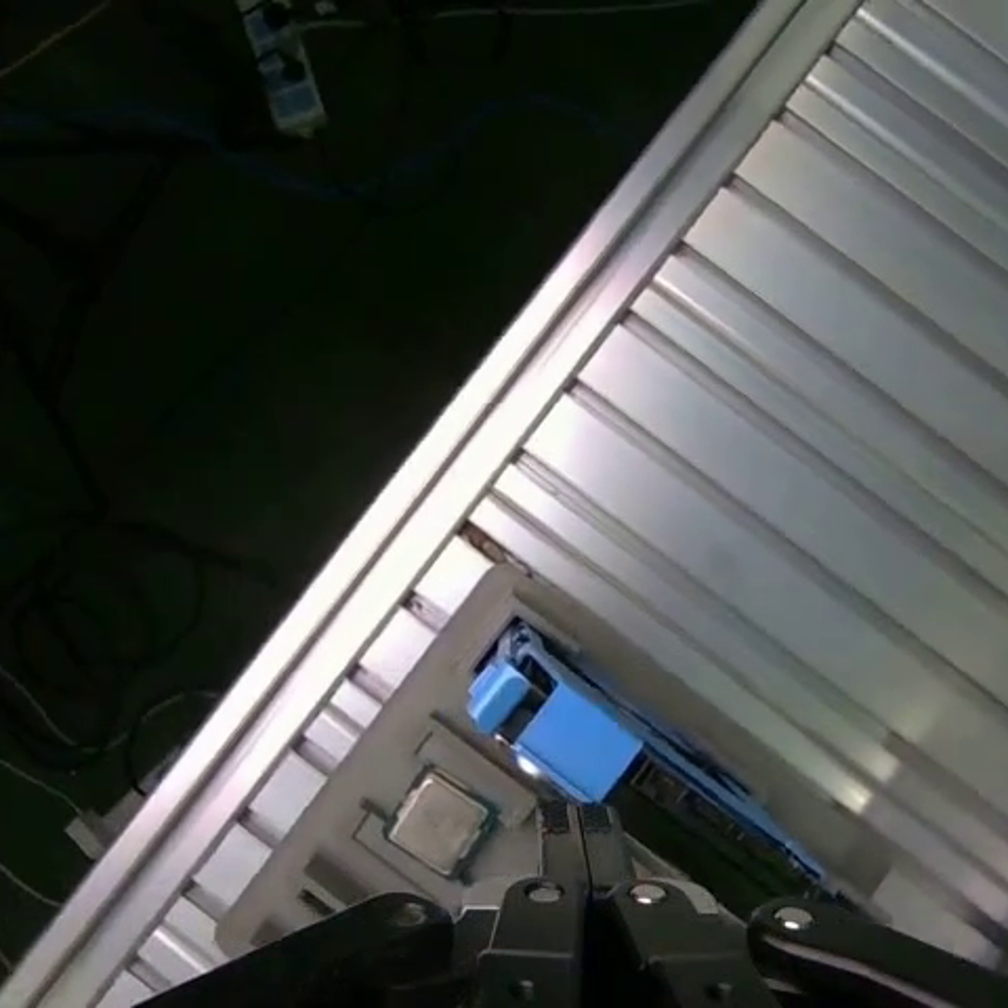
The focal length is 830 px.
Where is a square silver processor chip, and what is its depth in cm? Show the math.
Pixel: (439, 824)
Opposite edges: (404, 801), (474, 847)
Apparent size = sqrt((474 - 404)**2 + (847 - 801)**2) = 84 px
True size ~ 3.5 cm
Distance = focal length * true size / apparent size = 830 * 3.5 / 84 = 34.6 cm
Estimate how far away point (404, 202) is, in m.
1.213
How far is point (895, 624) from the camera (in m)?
0.369
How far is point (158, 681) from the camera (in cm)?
118.7
